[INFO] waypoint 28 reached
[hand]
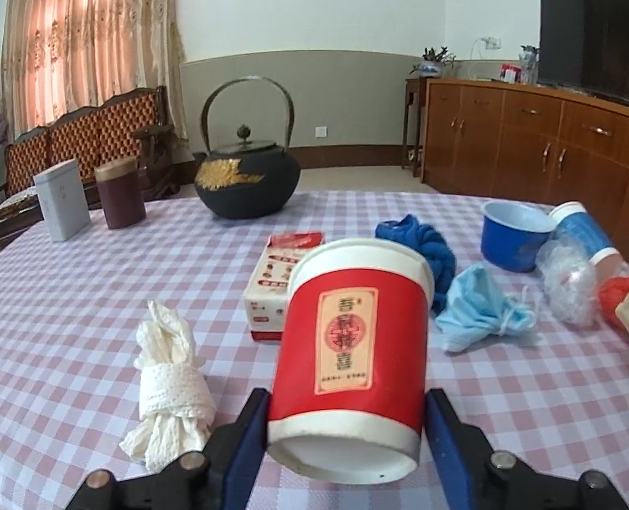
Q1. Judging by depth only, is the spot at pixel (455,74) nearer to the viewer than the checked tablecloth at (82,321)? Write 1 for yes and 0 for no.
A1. 0

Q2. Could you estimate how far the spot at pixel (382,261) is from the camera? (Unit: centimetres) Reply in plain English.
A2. The depth of the spot at pixel (382,261) is 12.6 centimeters.

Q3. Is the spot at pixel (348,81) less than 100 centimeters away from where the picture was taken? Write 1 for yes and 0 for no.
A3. 0

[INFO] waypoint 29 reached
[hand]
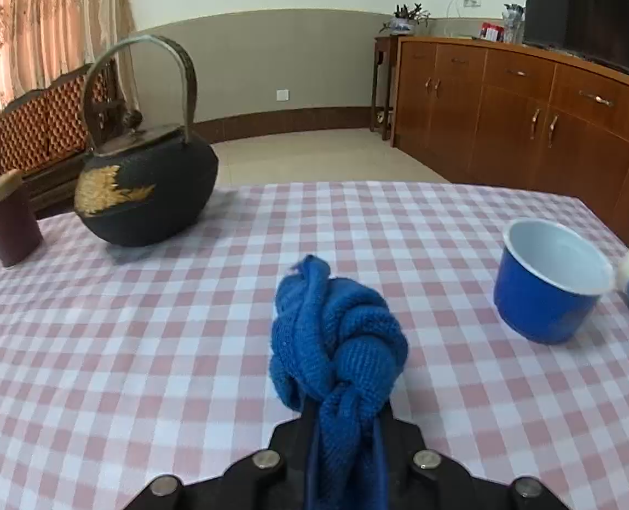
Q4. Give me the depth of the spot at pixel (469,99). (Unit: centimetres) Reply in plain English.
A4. The distance between the camera and the spot at pixel (469,99) comes out to 130.5 centimeters.

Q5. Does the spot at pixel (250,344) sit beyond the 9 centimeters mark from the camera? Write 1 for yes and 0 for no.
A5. 1

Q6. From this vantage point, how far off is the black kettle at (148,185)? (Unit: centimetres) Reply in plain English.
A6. The black kettle at (148,185) sits 23.9 centimeters from the camera.

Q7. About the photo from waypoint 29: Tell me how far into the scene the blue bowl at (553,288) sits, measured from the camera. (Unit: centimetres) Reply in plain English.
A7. From where the picture was taken, the blue bowl at (553,288) is about 14.6 centimeters away.

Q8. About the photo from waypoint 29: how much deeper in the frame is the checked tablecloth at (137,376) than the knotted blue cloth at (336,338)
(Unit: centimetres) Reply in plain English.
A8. The front-to-back separation from the knotted blue cloth at (336,338) back to the checked tablecloth at (137,376) is 6.6 centimeters.

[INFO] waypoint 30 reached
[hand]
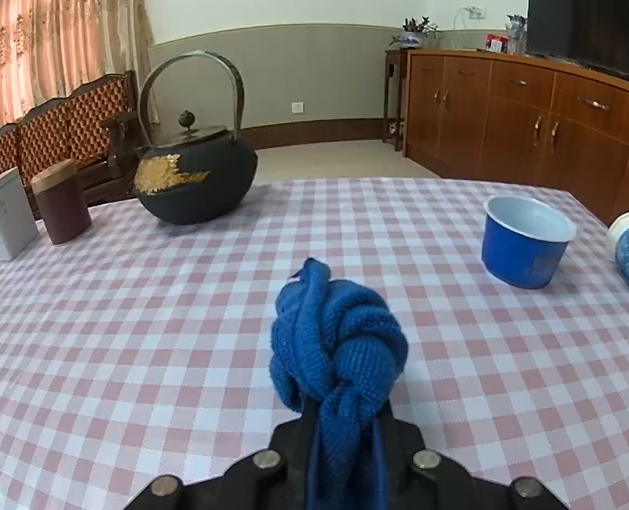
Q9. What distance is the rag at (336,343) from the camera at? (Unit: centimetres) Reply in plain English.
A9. The rag at (336,343) has a depth from the camera of 10.0 centimeters.

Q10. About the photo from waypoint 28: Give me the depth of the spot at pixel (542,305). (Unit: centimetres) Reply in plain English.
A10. Judging by eye, the spot at pixel (542,305) is 24.2 centimeters from the camera.

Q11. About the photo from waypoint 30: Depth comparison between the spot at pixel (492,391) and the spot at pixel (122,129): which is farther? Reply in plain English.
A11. Comparing the spot at pixel (492,391) with the spot at pixel (122,129), the object at greater depth is the spot at pixel (122,129).

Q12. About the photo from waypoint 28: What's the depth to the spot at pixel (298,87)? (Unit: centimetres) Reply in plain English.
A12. The spot at pixel (298,87) lies at roughly 232.7 centimeters from the camera.

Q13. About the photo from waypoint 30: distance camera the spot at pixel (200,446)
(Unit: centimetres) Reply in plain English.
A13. The estimated depth of the spot at pixel (200,446) from the camera is 14.1 centimeters.

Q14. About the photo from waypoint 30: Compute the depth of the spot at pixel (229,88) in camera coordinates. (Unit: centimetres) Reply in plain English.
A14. Along the camera's viewing axis, the spot at pixel (229,88) is 217.2 centimeters out.

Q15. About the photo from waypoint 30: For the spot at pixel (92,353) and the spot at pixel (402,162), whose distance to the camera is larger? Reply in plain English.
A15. In terms of distance to the camera, between the spot at pixel (92,353) and the spot at pixel (402,162) the larger belongs to the spot at pixel (402,162).

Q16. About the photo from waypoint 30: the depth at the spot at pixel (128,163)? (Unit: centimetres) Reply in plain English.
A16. The estimated depth of the spot at pixel (128,163) from the camera is 179.6 centimeters.

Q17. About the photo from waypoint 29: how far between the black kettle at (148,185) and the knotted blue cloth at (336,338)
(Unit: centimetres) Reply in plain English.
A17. The black kettle at (148,185) and the knotted blue cloth at (336,338) are 21.3 centimeters apart.

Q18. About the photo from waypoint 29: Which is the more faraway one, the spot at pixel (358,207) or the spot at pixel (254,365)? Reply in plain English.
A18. Measured from the camera, the farther of the spot at pixel (358,207) and the spot at pixel (254,365) is the spot at pixel (358,207).

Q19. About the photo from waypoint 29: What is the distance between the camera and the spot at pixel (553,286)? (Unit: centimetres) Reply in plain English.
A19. The distance between the camera and the spot at pixel (553,286) comes out to 14.5 centimeters.

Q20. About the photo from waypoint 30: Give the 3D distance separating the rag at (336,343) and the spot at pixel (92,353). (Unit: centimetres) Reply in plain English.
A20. The real-world distance between the rag at (336,343) and the spot at pixel (92,353) is approximately 20.3 centimeters.

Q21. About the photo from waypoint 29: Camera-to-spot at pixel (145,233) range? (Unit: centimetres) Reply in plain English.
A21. Looking through the camera, the spot at pixel (145,233) is about 26.5 centimeters away.

